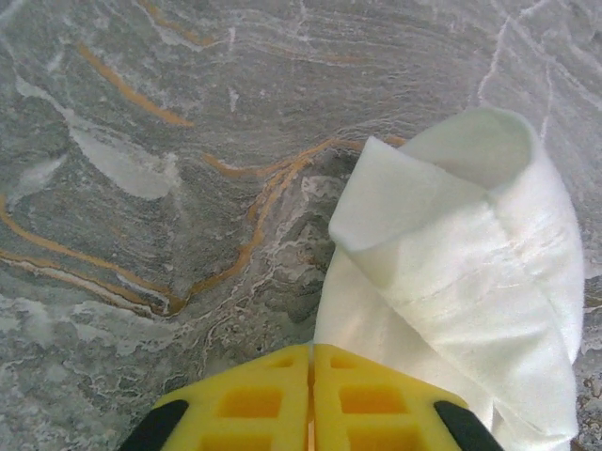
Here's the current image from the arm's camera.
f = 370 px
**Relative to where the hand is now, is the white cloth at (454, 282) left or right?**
Should be right.

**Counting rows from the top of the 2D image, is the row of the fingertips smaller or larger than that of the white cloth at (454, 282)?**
The row number is larger for the fingertips.

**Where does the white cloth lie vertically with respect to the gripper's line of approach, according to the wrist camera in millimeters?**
The white cloth is 24mm up.

